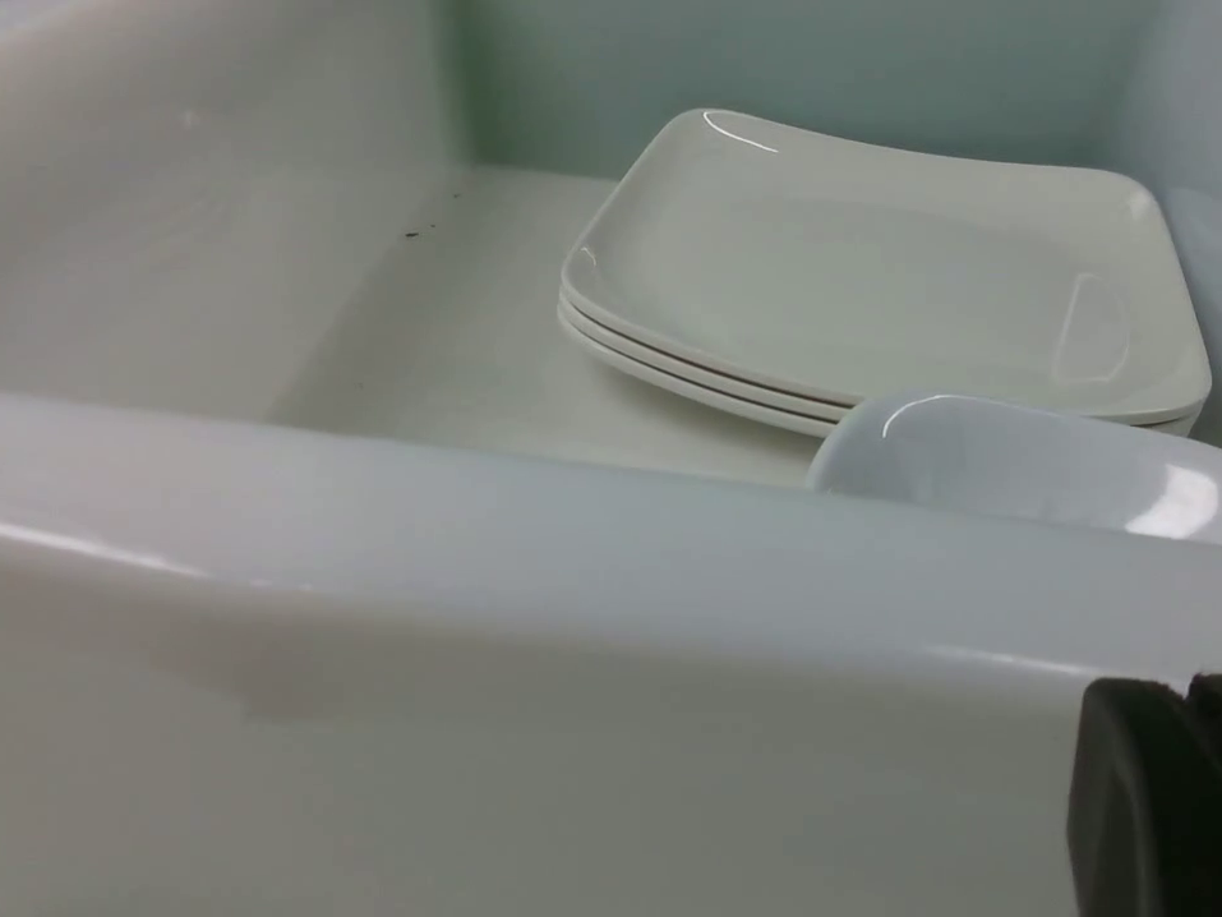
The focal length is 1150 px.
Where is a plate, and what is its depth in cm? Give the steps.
Location: (849, 270)
Edges: (588, 227), (1196, 323)
Size in the image = sqrt((1196 - 588)**2 + (323 - 227)**2) = 616 px
Real size ~ 23.9 cm
Distance = focal length * real size / size in the image = 1150 * 23.9 / 616 = 44.6 cm
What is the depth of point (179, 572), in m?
0.131
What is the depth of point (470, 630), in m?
0.129
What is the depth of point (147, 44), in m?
0.317
